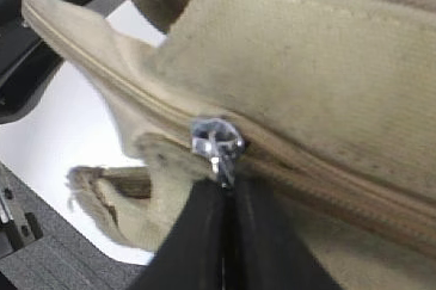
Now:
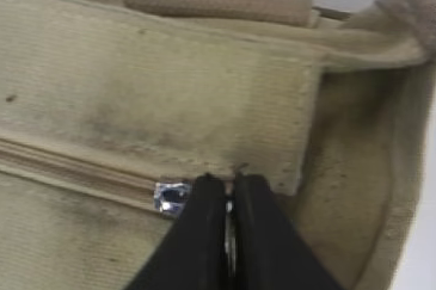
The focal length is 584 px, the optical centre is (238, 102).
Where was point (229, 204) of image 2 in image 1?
on the gripper
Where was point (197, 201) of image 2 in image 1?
on the gripper
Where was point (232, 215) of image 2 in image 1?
on the gripper
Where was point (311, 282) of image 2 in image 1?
on the gripper
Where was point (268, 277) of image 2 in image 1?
on the gripper
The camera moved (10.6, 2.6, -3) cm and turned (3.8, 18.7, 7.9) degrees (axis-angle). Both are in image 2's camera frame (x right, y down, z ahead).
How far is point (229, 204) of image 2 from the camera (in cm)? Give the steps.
Same point in image 1: it moves with the camera, so can't triangulate
Depth ≈ 10.7 cm
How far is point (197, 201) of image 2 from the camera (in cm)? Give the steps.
Same point in image 1: it moves with the camera, so can't triangulate
Depth ≈ 10.6 cm
